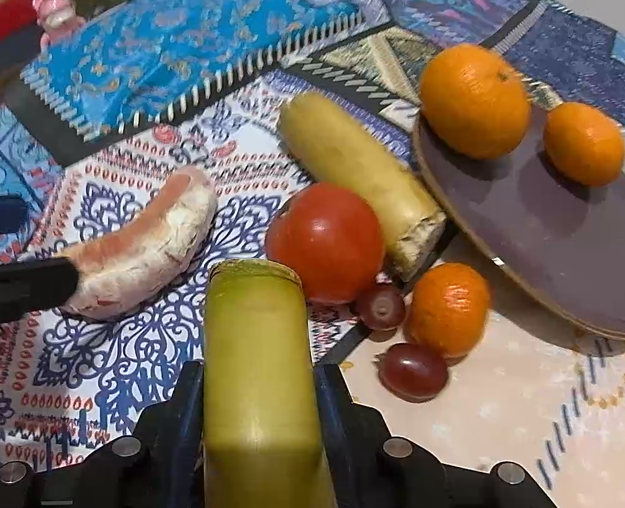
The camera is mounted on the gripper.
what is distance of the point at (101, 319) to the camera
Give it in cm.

About 14.6 centimeters from the camera.

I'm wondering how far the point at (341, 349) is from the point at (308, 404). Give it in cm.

The distance is about 4.8 centimeters.

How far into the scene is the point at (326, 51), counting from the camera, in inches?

About 11.2 inches from the camera.

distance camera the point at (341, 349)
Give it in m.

It's roughly 0.149 meters from the lens.

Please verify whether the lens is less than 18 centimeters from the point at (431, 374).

yes

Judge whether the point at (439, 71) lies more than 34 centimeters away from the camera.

no

